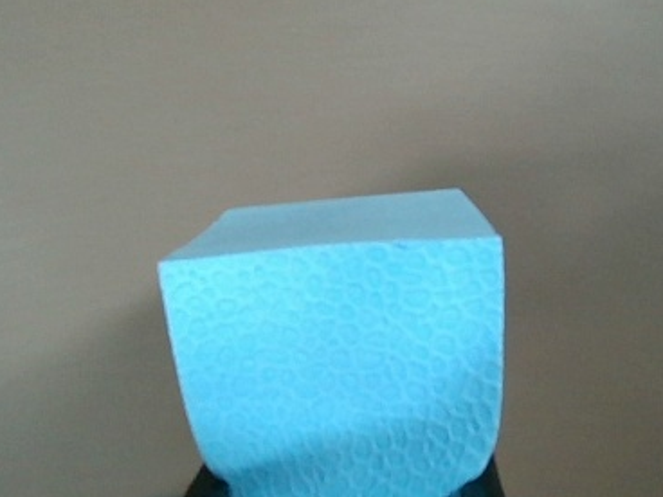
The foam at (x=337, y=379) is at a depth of 11.9 cm.
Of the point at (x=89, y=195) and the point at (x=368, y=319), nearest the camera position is the point at (x=368, y=319).
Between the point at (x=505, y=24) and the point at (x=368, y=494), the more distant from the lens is the point at (x=505, y=24).
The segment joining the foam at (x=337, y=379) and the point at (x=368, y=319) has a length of 1.2 cm.
